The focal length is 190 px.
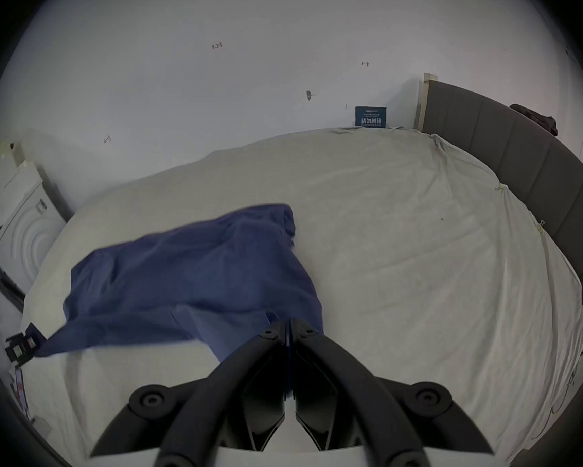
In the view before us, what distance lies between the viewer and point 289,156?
1.900 ft

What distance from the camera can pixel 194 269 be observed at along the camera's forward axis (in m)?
0.28

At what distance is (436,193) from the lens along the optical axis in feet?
1.27

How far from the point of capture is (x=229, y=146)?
0.78 m

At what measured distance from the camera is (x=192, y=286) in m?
0.27

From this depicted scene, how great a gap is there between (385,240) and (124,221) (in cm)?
70.5

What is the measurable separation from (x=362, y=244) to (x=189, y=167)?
689 millimetres

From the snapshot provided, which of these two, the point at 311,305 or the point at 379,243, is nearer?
the point at 311,305

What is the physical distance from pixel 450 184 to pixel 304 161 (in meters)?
0.43

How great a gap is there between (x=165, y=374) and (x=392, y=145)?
0.85 metres

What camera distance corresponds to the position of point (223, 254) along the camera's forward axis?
28.8cm

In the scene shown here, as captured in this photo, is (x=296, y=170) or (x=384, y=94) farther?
(x=384, y=94)

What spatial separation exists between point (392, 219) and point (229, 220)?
0.31 m

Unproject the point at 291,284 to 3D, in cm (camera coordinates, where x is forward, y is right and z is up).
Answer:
(25.0, 0.0, -6.7)

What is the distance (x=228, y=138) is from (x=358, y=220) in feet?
2.27

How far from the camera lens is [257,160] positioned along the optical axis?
597 mm

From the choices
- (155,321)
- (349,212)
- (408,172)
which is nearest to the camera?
(155,321)

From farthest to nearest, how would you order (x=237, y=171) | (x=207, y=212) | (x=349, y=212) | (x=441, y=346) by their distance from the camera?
(x=237, y=171)
(x=207, y=212)
(x=349, y=212)
(x=441, y=346)

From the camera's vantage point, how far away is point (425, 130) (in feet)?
2.33

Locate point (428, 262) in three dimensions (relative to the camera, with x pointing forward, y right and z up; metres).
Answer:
(0.272, 0.233, -0.047)

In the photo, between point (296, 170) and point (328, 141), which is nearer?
point (296, 170)

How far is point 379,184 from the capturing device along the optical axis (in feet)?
1.40

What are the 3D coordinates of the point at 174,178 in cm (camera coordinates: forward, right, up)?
(61.6, -43.4, 20.6)
